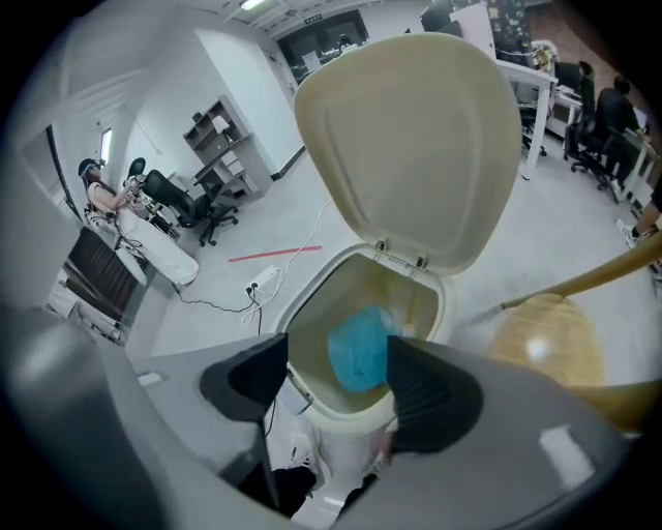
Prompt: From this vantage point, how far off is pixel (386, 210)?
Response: 17.5 centimetres.

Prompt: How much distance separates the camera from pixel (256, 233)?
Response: 126.1 centimetres.

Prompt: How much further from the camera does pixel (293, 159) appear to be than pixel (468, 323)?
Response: 180.0 centimetres.

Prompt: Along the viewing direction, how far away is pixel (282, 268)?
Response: 89.0 centimetres.

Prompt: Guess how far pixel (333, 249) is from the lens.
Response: 83.7 centimetres.

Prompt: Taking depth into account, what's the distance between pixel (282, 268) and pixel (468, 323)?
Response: 91.7 centimetres.

